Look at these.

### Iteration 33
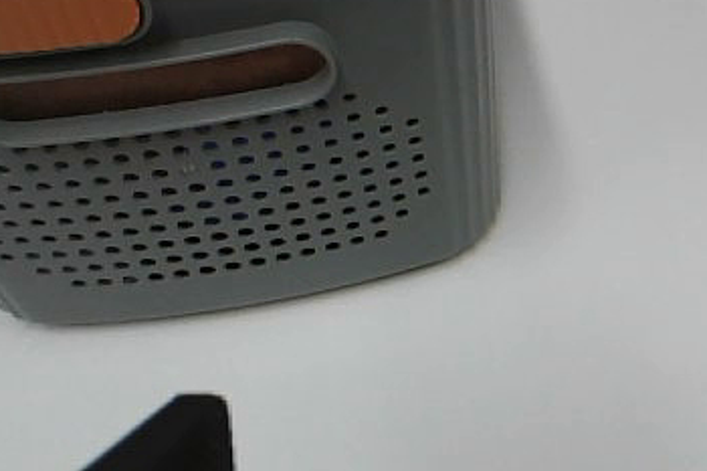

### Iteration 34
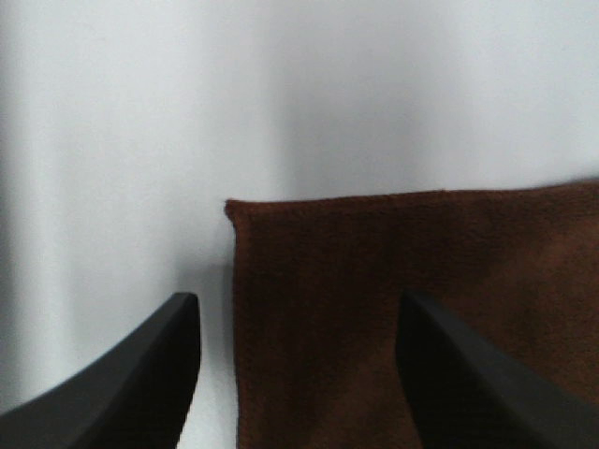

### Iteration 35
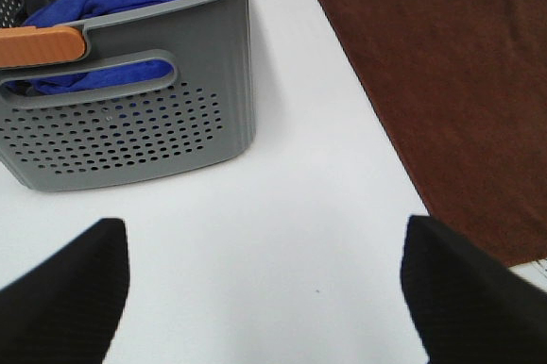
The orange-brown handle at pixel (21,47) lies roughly 0.24 meters from the fingertips.
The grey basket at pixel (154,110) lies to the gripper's left.
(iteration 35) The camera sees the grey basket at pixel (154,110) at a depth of 0.36 meters.
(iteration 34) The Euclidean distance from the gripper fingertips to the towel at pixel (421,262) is 0.06 meters.
